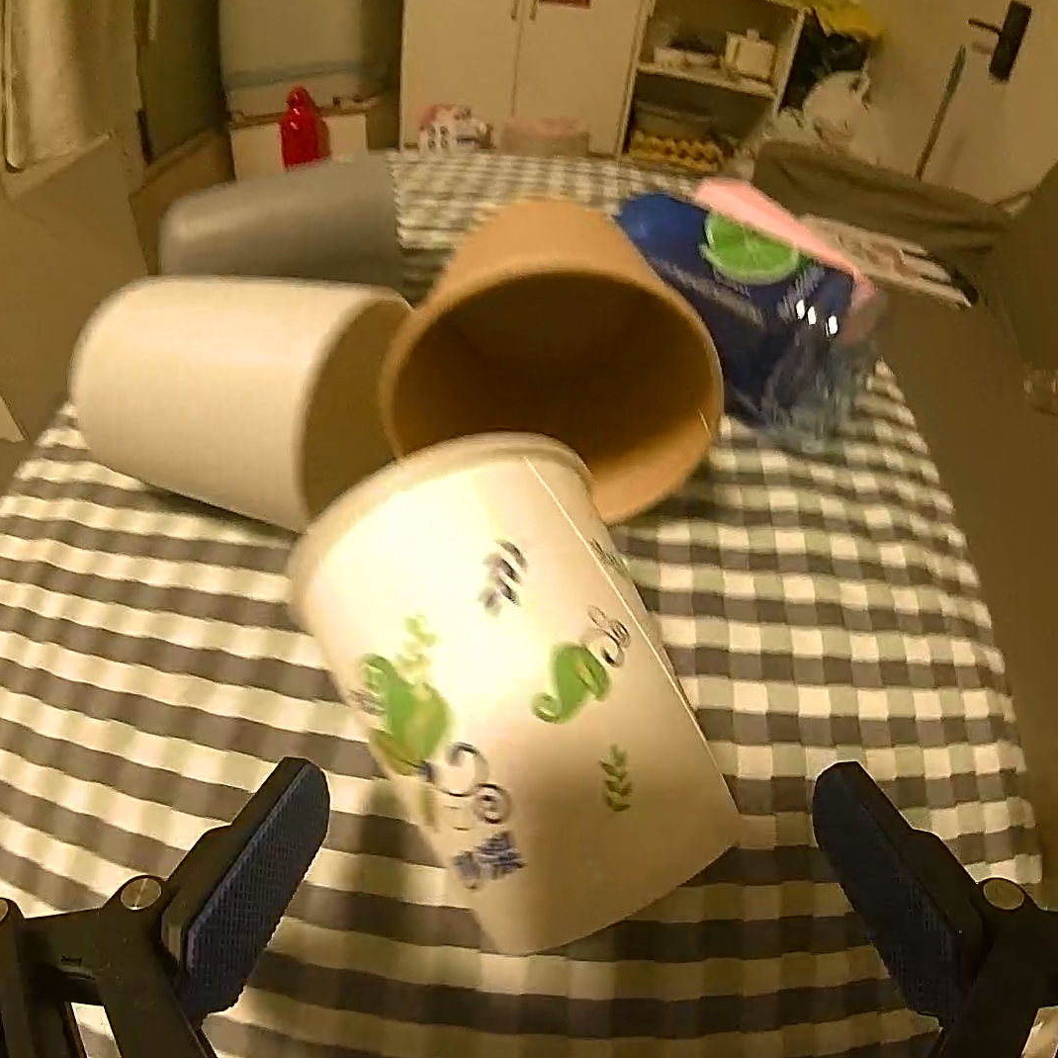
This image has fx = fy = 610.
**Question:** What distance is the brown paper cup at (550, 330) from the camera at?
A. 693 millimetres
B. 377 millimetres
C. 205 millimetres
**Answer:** C

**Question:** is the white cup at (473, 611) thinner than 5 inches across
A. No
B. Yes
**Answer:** B

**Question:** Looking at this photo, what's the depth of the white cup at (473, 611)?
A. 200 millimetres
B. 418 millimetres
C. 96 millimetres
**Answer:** C

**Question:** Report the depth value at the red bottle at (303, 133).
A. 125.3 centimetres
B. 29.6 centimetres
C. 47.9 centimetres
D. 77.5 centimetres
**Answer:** A

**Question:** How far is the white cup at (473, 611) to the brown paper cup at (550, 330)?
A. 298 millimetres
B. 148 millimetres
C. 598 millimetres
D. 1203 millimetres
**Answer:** B

